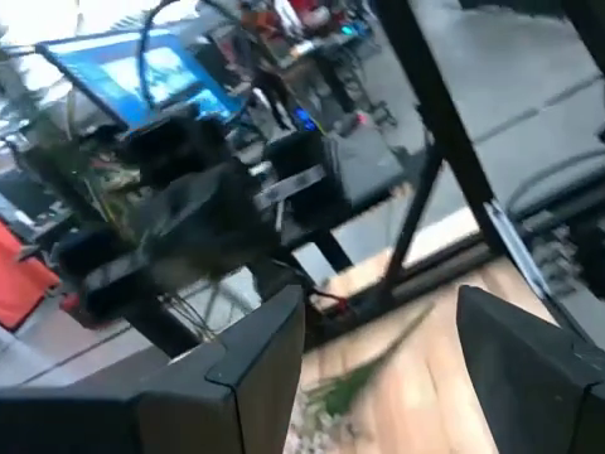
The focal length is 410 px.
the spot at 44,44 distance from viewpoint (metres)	0.86
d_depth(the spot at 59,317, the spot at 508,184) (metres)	2.71
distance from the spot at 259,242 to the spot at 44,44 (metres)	0.85
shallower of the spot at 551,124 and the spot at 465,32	spot at 551,124
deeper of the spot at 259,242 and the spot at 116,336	spot at 116,336
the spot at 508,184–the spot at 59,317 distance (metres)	4.87
